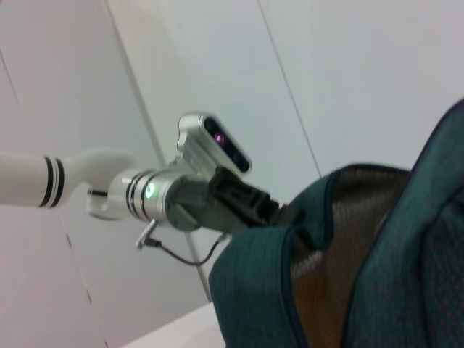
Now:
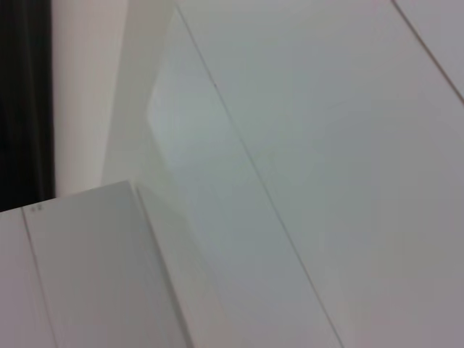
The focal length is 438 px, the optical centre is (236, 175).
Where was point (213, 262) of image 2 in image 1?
[184, 59]
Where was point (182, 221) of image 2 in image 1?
[153, 18]
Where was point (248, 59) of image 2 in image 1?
out of view
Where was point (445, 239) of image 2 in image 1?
[403, 16]
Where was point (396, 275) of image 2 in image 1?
[356, 52]
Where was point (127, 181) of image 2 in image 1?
out of view
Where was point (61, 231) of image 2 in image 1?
[23, 22]
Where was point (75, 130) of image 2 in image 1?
out of view
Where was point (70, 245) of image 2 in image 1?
[34, 37]
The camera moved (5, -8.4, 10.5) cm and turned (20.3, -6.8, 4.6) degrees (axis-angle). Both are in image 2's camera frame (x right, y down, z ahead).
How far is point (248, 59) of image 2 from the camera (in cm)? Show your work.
Match in image 1: out of view, so can't triangulate
Depth ≈ 68.8 cm
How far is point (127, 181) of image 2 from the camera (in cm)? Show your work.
Match in image 1: out of view, so can't triangulate
Depth ≈ 146.6 cm
